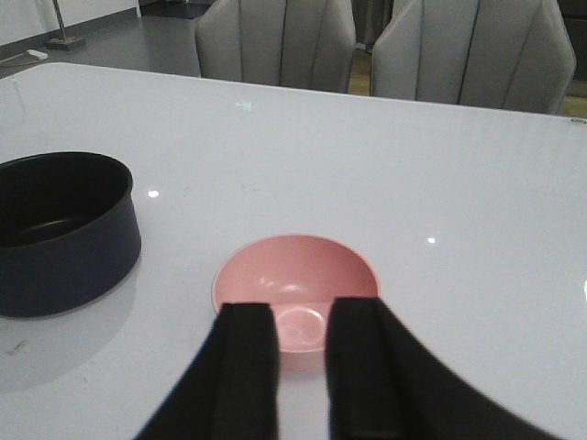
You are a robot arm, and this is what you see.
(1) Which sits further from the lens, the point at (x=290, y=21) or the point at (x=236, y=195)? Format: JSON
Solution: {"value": "point at (x=290, y=21)"}
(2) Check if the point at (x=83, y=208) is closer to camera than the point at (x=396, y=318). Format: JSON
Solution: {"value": false}
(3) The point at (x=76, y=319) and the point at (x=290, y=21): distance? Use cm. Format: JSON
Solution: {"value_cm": 115.2}
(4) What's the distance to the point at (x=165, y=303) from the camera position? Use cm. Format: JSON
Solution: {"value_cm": 42.0}
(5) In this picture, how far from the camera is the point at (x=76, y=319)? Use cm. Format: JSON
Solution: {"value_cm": 40.6}
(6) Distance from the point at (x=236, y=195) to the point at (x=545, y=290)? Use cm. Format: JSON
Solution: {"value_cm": 35.7}
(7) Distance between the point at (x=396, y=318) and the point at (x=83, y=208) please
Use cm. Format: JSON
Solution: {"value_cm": 49.8}
